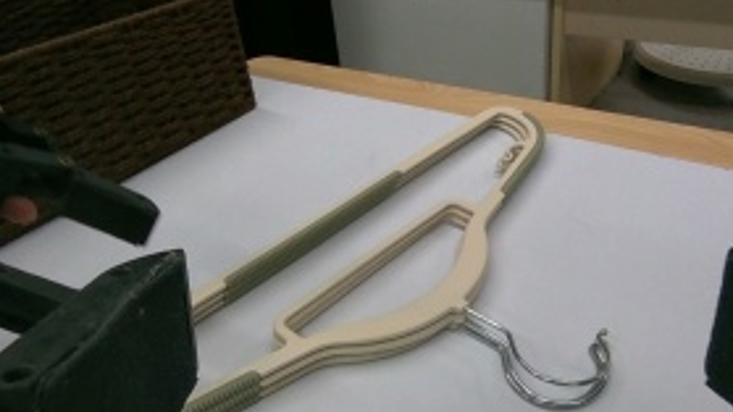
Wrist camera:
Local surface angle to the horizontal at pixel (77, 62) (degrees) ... 86
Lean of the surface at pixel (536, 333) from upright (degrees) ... 90
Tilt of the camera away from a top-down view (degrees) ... 57
